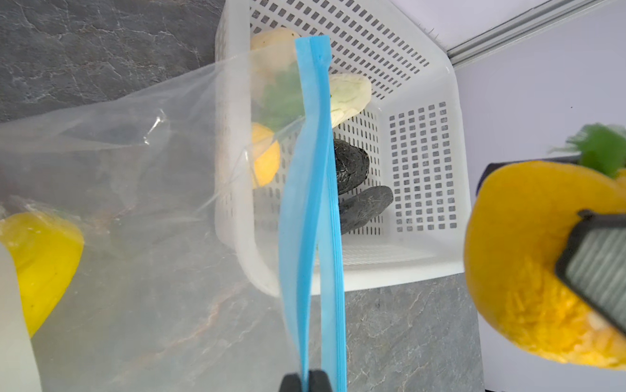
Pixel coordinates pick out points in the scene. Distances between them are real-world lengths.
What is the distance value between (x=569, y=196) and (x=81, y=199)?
262 millimetres

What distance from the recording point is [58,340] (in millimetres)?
194

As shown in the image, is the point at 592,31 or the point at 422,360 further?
the point at 592,31

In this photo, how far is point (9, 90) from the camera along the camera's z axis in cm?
19.7

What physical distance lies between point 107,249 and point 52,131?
83 mm

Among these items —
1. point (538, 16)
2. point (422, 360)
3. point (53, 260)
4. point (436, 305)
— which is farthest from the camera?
point (538, 16)

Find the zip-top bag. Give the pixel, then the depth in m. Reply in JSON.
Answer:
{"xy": [133, 236], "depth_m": 0.234}

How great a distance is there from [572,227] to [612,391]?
2.465ft

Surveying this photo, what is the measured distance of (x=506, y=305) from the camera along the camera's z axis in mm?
96

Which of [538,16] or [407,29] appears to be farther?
[538,16]

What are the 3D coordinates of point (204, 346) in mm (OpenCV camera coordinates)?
(-91, 119, 260)

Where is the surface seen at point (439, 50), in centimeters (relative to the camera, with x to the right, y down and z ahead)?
(16.0, -17.1, 42.2)

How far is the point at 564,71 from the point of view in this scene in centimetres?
65.6

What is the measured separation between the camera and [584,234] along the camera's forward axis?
78 millimetres

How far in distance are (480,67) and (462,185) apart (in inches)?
18.09

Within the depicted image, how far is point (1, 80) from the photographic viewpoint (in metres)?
0.195

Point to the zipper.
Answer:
(309,226)

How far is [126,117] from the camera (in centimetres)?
24.4

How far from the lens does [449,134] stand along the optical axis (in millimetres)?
442
